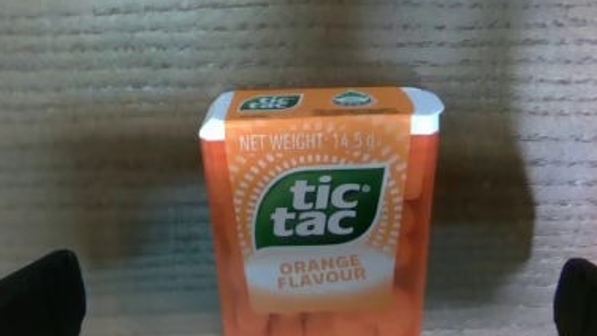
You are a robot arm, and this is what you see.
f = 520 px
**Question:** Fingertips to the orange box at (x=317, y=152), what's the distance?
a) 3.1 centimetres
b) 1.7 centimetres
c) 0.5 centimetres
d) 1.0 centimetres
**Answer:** a)

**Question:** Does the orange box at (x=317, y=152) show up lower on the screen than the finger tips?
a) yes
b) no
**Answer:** b)

